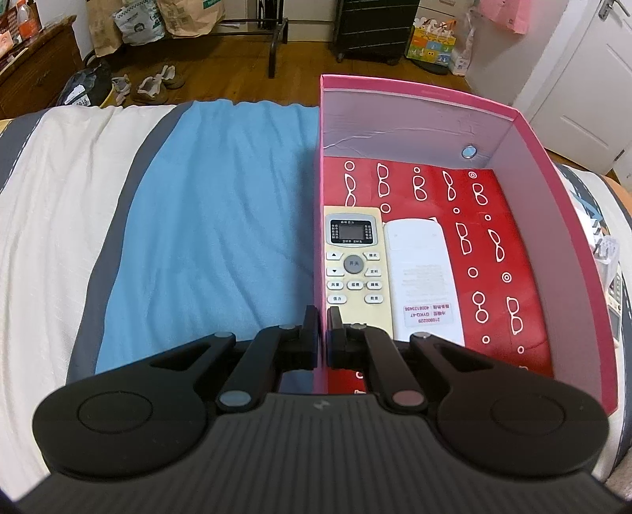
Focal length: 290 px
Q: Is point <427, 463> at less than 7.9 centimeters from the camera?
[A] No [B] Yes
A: [B]
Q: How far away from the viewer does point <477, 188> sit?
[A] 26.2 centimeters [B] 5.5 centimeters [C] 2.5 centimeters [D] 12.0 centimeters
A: [A]
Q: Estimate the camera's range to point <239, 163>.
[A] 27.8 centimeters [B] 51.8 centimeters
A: [A]
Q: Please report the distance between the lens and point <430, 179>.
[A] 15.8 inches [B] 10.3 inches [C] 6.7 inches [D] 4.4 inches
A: [B]
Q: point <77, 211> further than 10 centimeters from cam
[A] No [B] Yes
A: [B]
